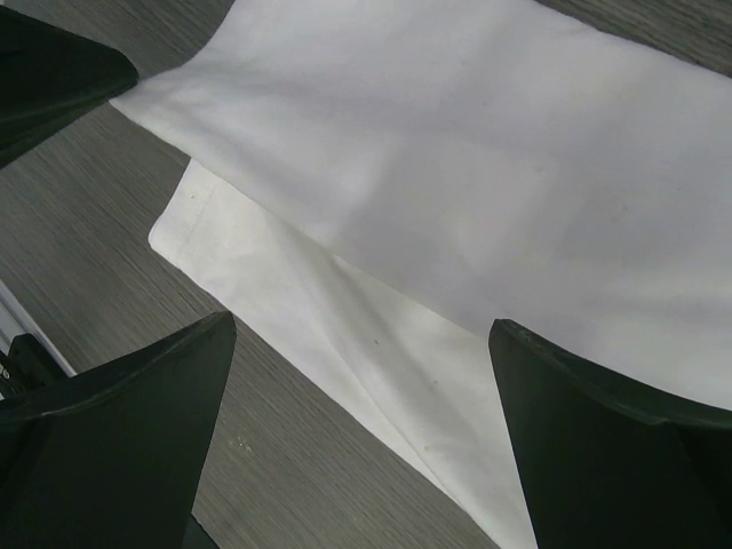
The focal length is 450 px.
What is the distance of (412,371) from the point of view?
0.724 ft

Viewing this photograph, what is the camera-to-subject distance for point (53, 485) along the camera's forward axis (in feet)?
0.21

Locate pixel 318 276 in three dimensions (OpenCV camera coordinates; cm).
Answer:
(-2.6, 0.1, 24.1)

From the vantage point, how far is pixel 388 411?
21.7 cm

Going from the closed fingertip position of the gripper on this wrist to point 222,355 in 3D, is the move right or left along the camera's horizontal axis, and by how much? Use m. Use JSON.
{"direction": "left", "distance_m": 0.043}

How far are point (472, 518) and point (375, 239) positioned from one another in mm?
147

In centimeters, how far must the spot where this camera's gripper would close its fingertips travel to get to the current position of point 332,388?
10.7

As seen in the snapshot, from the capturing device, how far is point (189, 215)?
26.7 cm

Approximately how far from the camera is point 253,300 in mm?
263

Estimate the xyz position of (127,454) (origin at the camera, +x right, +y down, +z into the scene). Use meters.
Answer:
(-0.046, 0.035, 0.085)

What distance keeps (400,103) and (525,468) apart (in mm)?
162

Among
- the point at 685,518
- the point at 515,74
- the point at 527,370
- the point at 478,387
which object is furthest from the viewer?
the point at 478,387

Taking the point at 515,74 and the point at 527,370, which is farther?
the point at 515,74

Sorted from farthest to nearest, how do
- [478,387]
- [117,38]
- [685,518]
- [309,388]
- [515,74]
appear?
[117,38]
[309,388]
[478,387]
[515,74]
[685,518]

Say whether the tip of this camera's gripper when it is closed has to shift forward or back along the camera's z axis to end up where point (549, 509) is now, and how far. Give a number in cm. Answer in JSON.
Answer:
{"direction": "back", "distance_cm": 4.8}

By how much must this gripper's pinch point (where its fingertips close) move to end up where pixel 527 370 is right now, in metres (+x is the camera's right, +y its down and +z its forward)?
(0.044, 0.007, -0.035)

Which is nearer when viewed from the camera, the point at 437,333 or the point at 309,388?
the point at 437,333

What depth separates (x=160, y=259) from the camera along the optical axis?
0.965ft

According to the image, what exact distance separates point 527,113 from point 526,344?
0.373 feet

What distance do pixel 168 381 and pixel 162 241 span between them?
192 millimetres

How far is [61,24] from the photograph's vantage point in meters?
0.31

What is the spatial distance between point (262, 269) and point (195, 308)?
64 mm

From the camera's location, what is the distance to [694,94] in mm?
161

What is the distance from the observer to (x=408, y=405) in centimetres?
22.0

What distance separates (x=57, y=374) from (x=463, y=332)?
1.098ft

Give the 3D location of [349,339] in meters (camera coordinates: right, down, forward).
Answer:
(-0.010, 0.034, 0.234)

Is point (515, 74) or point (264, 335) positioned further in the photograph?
point (264, 335)
